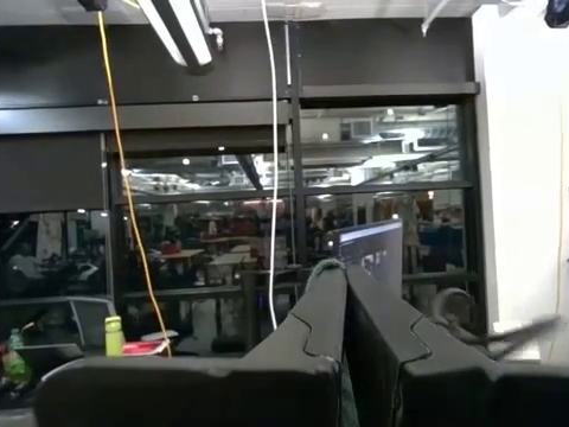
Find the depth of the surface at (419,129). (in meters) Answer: ~2.462 m
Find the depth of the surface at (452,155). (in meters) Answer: ~2.464 m
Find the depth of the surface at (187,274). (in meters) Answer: ~2.585 m
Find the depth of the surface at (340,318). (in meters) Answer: ~0.074 m
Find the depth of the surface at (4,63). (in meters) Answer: ~2.238 m
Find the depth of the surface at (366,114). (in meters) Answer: ~2.453 m
